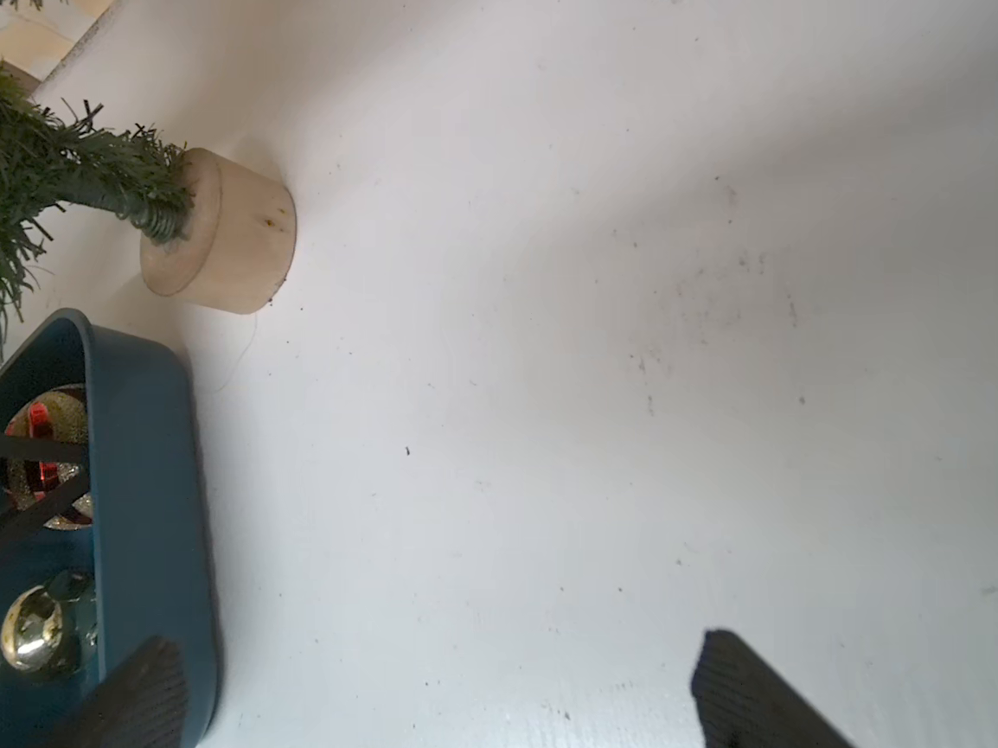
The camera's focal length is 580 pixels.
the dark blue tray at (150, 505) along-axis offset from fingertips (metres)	0.175
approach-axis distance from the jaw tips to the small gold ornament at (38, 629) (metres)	0.173
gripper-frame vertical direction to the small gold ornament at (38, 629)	down
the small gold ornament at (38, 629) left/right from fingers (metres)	0.233 to the left
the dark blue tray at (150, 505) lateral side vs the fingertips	left
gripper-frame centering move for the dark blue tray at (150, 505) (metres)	0.149 to the left / 0.122 down
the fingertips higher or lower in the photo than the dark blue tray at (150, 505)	lower
